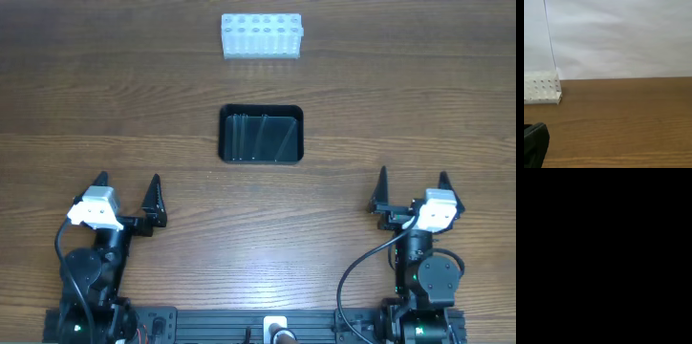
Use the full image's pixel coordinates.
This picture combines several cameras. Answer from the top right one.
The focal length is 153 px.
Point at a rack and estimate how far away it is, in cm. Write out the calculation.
Pixel: (526, 87)
Edges: (524, 71), (525, 104)
Span in the image = sqrt((525 - 524)^2 + (104 - 71)^2) = 33 px
Real span: about 9.9 cm
Depth = focal length * real span / span in the image = 153 * 9.9 / 33 = 45.9 cm
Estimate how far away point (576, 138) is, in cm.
34.9
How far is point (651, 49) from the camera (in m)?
0.608
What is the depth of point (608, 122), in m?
0.400
